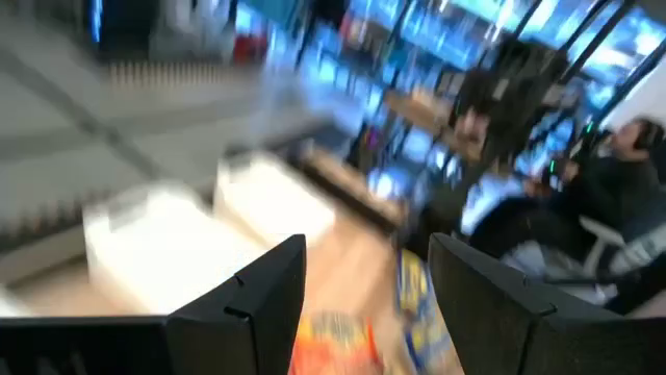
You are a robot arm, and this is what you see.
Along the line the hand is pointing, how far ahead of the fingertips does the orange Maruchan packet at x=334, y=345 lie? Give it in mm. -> 253 millimetres
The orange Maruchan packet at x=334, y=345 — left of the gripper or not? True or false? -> True
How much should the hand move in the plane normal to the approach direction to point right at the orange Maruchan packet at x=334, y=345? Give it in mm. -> Left by 14 millimetres; down by 291 millimetres
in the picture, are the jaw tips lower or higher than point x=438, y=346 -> Higher
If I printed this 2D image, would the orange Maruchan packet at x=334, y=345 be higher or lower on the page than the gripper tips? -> Lower
